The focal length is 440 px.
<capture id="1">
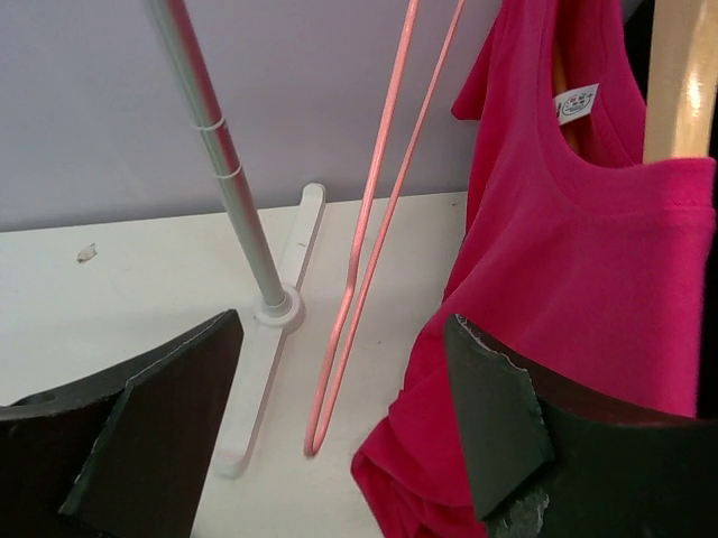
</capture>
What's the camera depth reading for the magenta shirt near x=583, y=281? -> 19.3 centimetres.
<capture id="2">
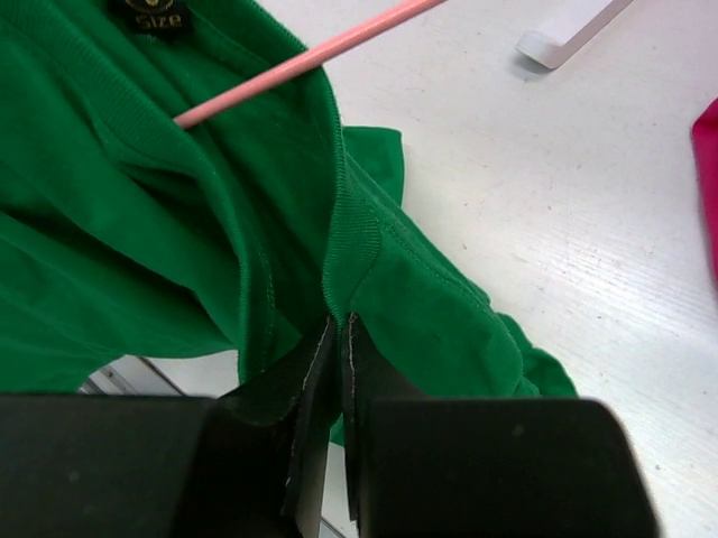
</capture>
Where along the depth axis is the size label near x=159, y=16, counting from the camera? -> 11.3 centimetres.
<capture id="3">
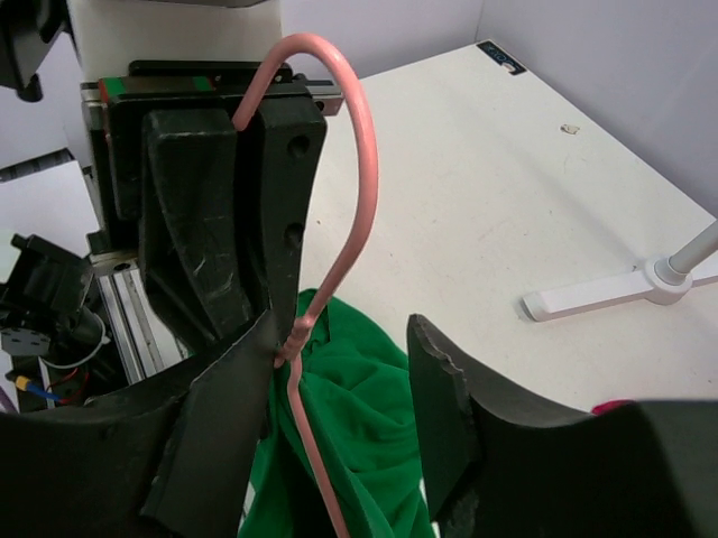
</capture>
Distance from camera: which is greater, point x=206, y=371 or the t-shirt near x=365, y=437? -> The t-shirt near x=365, y=437.
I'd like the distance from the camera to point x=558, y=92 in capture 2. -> 33.7 centimetres.
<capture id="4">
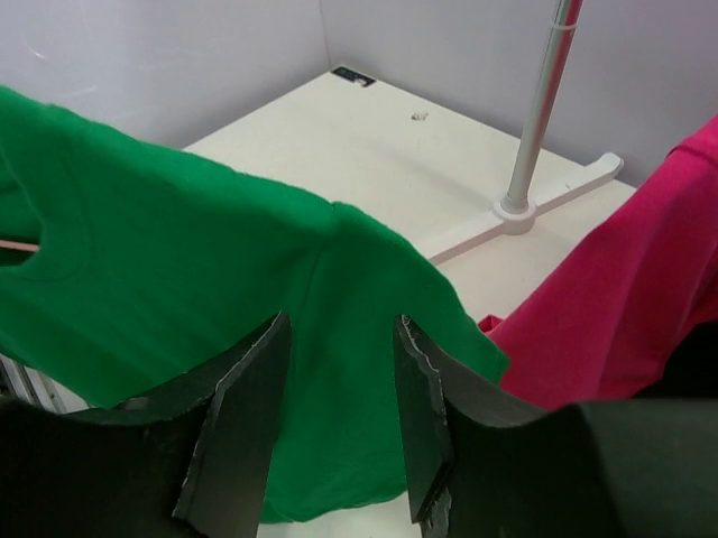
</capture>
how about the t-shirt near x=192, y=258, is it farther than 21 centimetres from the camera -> No.
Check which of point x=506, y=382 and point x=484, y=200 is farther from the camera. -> Point x=484, y=200.
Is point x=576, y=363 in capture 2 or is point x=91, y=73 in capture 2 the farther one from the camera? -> Point x=576, y=363 in capture 2.
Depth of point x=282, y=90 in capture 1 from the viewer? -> 48.4 centimetres.
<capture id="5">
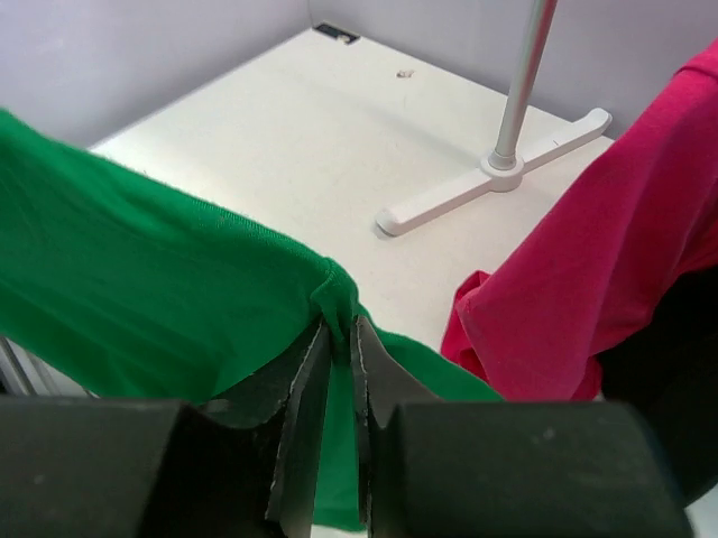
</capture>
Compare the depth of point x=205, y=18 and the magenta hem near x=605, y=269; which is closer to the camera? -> The magenta hem near x=605, y=269.
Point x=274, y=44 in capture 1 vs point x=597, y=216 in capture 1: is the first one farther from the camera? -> Yes.
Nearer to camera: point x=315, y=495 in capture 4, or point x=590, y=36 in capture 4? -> Point x=315, y=495 in capture 4.
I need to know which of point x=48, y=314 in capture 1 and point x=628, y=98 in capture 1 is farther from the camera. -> Point x=48, y=314 in capture 1.
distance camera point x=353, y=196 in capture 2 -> 12.3 centimetres.
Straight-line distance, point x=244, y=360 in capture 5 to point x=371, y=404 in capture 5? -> 11.7 centimetres.
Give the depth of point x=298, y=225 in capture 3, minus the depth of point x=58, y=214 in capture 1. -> -45.6 centimetres.
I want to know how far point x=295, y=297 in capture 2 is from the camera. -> 15.6 centimetres.
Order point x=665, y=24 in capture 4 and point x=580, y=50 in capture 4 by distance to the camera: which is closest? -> Point x=665, y=24 in capture 4.
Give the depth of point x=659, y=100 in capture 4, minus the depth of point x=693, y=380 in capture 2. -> 30.3 centimetres.
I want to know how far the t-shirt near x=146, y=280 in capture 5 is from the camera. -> 15.9 centimetres.
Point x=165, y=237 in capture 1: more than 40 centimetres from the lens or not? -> Yes.
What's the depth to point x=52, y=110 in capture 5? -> 67.5 centimetres.
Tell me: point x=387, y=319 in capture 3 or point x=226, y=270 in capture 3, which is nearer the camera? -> Point x=226, y=270 in capture 3.
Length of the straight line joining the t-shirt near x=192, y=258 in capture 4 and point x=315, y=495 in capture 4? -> 16.4 centimetres.
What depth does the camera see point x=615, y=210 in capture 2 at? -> 29.2 centimetres.
